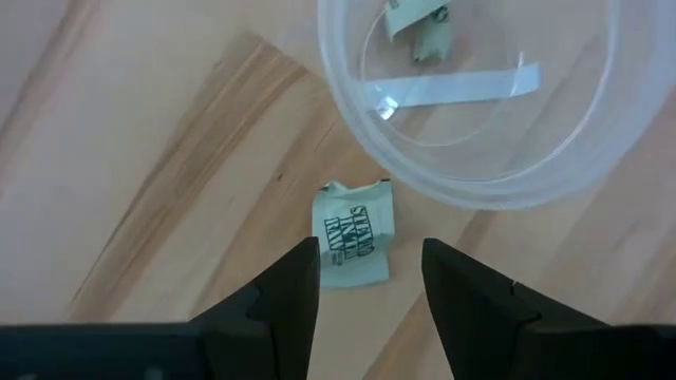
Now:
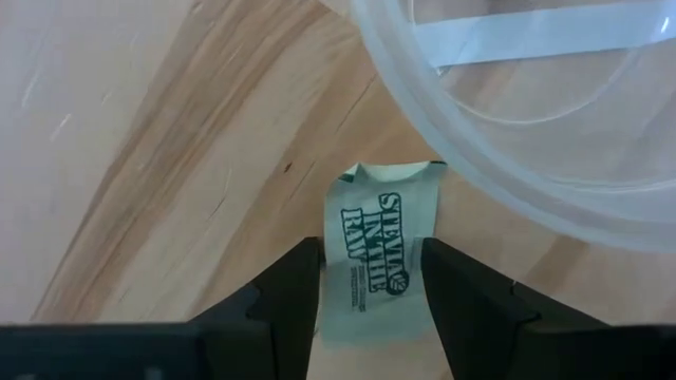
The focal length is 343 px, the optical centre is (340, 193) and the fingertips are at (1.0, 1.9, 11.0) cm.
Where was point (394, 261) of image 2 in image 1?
[366, 248]
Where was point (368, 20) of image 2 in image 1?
[334, 80]
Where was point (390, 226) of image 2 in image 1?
[361, 225]
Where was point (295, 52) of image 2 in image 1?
[286, 97]
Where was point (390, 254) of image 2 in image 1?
[362, 244]
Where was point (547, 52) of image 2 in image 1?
[453, 100]
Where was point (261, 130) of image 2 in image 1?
[261, 150]
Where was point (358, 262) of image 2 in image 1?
[337, 251]
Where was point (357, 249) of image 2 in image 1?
[336, 243]
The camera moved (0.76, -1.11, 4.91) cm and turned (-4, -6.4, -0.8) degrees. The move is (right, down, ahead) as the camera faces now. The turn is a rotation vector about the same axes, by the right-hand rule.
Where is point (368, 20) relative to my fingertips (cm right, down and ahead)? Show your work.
Match in image 1: (334, 80)
Lens distortion: small
Without the rotation = (334, 80) rotated by (4, 6.4, 0.8) degrees = (375, 52)
Disparity in y = 52 − 20 = 32 px
Pixels from centre = 52 − 193 = -141 px
Depth = (focal length × move down − pixels from centre × move ahead) ÷ disparity = (343 × (-1.11) − (-141) × 4.91) ÷ 32 = (-380.73 − (-692.31)) ÷ 32 = 311.58 ÷ 32 = 9.7 cm
Right of the camera = (x − centre x) × depth ÷ focal length = (368 − 340) × 9.7 ÷ 343 = 0.8 cm
Down from the camera = (y − centre y) × depth ÷ focal length = (20 − 193) × 9.7 ÷ 343 = -4.9 cm
Offset = (right, down, depth) − fingertips = (0.8, -4.9, 9.7) − (1.0, 1.9, 11.0) = (-0.2, -6.8, -1.3) cm
Between the fingers? no
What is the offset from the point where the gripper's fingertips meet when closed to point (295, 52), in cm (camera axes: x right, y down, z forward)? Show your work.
Match in image 1: (286, 97)
Lens distortion: small
Without the rotation = (286, 97) rotated by (4, 6.4, 0.8) degrees = (326, 71)
Disparity in x = 326 − 295 = 31 px
Pixels from centre = 326 − 340 = -14 px
Depth = (focal length × move right − pixels from centre × move ahead) ÷ disparity = (343 × 0.76 − (-14) × 4.91) ÷ 31 = (260.68 − (-68.74)) ÷ 31 = 329.42 ÷ 31 = 10.6 cm
Right of the camera = (x − centre x) × depth ÷ focal length = (295 − 340) × 10.6 ÷ 343 = -1.4 cm
Down from the camera = (y − centre y) × depth ÷ focal length = (52 − 193) × 10.6 ÷ 343 = -4.4 cm
Offset = (right, down, depth) − fingertips = (-1.4, -4.4, 10.6) − (1.0, 1.9, 11.0) = (-2.4, -6.3, -0.4) cm
Between the fingers? no
